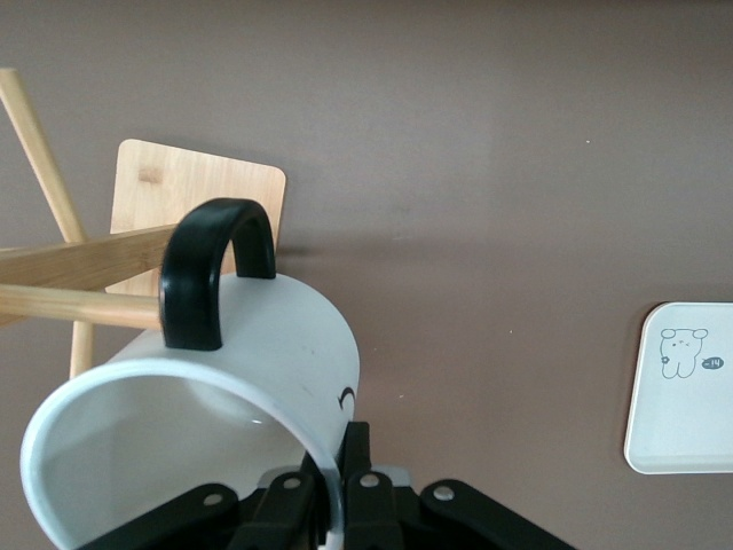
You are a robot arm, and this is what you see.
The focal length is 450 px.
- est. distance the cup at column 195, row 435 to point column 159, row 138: 34 cm
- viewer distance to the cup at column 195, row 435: 19 cm
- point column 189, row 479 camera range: 18 cm
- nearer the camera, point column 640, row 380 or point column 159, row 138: point column 159, row 138
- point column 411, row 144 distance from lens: 45 cm
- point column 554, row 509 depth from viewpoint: 55 cm
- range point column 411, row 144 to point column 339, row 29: 13 cm
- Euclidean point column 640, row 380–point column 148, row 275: 57 cm
